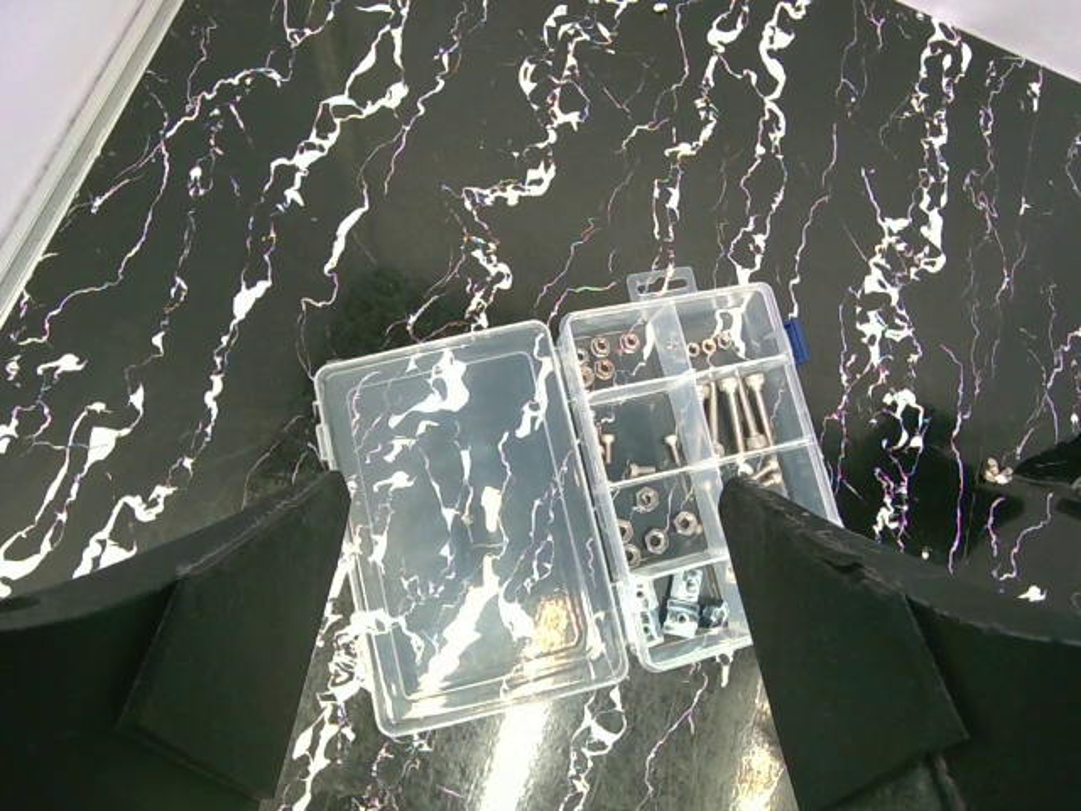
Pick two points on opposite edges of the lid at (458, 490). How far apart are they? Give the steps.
True size: about 21.1 cm
Opposite edges: (426, 343), (506, 707)
Size in pixels = sqrt((506 - 426)^2 + (707 - 343)^2) = 373 px
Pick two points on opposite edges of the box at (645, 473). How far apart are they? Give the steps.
True size: about 27.2 cm
Opposite edges: (351, 553), (810, 429)
Size in pixels = sqrt((810 - 351)^2 + (553 - 429)^2) = 475 px
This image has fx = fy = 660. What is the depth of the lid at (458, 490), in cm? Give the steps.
Depth = focal length * true size / size in pixels = 660 * 21.1 / 373 = 37.3 cm
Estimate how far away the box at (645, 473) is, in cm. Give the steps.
Depth = focal length * true size / size in pixels = 660 * 27.2 / 475 = 37.8 cm
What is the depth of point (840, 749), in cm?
9.4
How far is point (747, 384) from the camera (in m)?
0.414
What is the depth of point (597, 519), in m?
0.389
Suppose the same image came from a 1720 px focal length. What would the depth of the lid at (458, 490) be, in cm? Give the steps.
Depth = focal length * true size / size in pixels = 1720 * 21.1 / 373 = 97.3 cm
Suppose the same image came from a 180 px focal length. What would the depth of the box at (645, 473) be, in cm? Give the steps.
Depth = focal length * true size / size in pixels = 180 * 27.2 / 475 = 10.3 cm
